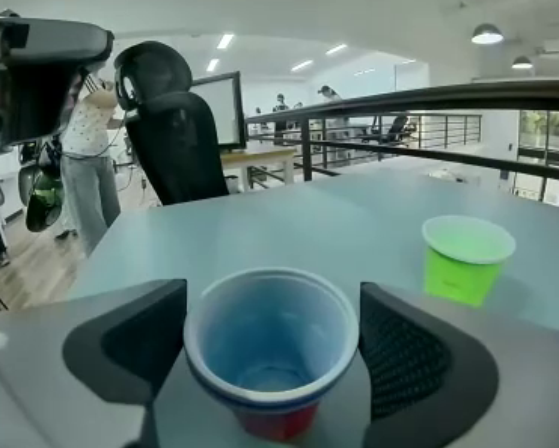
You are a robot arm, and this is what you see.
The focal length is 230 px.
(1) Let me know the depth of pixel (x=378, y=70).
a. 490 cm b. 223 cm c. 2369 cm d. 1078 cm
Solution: a
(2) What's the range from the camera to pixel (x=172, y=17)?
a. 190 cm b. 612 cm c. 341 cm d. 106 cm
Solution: a
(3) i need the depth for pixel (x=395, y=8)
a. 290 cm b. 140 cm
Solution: a
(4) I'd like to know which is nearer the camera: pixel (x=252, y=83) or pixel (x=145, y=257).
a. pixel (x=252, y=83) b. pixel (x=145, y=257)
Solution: b
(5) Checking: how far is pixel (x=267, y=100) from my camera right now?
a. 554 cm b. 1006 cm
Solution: a
